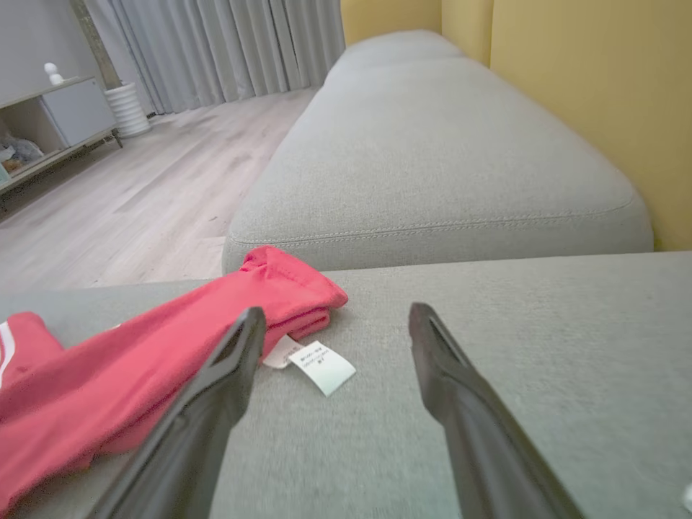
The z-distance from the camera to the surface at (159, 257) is 117.3 centimeters.
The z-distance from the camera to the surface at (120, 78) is 292.0 centimeters.
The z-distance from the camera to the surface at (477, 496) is 6.1 centimeters.
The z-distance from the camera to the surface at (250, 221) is 50.1 centimeters.
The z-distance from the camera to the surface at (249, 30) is 309.8 centimeters.
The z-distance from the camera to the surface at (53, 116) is 208.0 centimeters.
